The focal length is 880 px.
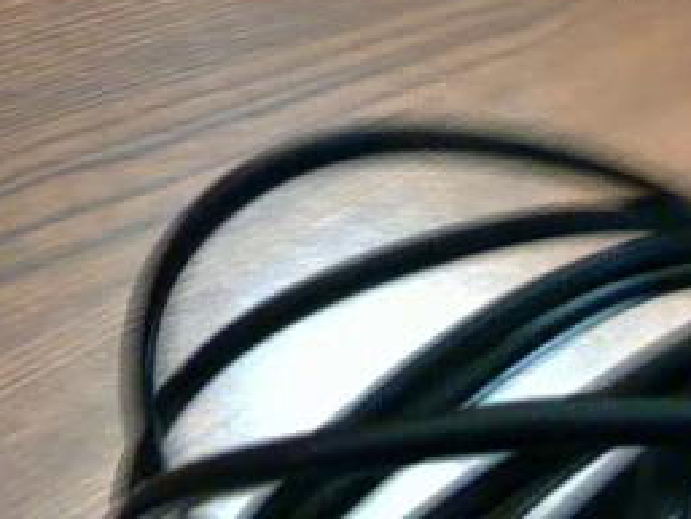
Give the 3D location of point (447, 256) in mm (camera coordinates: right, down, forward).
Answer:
(42, -1, 359)

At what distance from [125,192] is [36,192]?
0.03 meters

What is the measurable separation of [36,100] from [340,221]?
4.53 inches

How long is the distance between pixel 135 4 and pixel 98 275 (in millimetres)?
82

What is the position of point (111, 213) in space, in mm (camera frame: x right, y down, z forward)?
(-69, -13, 260)

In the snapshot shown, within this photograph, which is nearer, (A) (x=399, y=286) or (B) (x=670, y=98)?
(A) (x=399, y=286)

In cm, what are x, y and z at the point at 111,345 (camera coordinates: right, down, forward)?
(-6.9, 2.6, 25.9)

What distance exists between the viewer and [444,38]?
1.170ft

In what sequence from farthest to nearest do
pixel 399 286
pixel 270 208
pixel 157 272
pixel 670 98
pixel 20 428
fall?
1. pixel 670 98
2. pixel 399 286
3. pixel 270 208
4. pixel 157 272
5. pixel 20 428

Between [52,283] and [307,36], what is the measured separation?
0.412ft

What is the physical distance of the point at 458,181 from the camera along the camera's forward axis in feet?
1.19

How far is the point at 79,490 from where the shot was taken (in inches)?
9.92

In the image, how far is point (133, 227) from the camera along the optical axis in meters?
0.26

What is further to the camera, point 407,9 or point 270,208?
point 407,9

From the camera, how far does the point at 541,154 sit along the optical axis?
40.1cm

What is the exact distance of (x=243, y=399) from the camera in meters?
0.29

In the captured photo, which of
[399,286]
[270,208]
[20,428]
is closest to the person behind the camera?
[20,428]

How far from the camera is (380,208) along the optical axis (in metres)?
0.33

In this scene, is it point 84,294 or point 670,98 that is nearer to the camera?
point 84,294

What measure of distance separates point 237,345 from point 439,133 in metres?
0.13

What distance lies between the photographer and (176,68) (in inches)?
10.83

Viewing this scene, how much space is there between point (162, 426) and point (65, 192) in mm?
76

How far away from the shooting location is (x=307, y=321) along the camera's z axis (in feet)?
1.01
